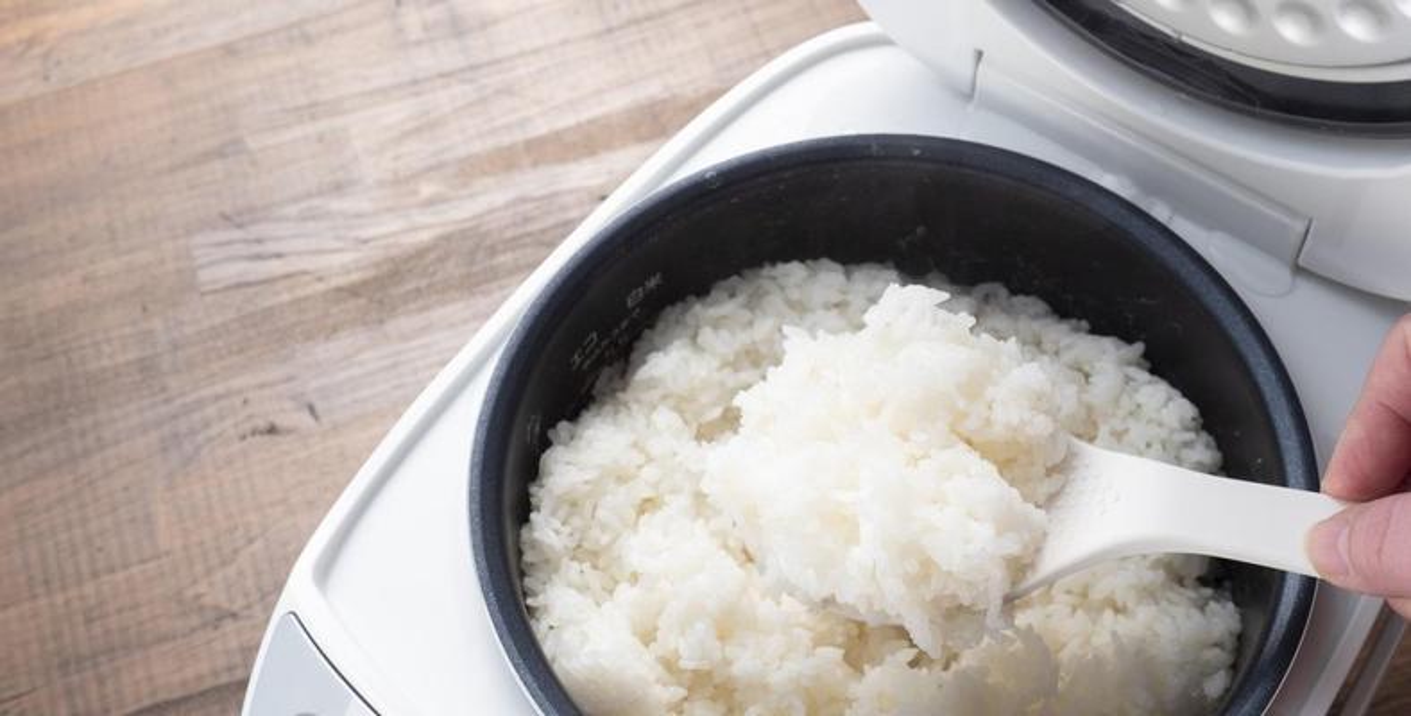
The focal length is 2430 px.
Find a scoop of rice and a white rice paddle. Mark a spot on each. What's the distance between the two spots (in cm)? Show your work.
Scoop of rice: at (896, 469), depth ≈ 60.8 cm
White rice paddle: at (1168, 516), depth ≈ 60.0 cm
Difference in the image plane ≈ 6.7 cm
Depth difference = 60.8 - 60.0 = 0.8 cm
Total distance = sqrt(difference in the image plane^2 + depth difference^2) = sqrt(6.7^2 + 0.8^2) = 6.7 cm
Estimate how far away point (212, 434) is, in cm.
80.0
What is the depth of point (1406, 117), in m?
0.597
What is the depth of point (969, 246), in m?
0.695
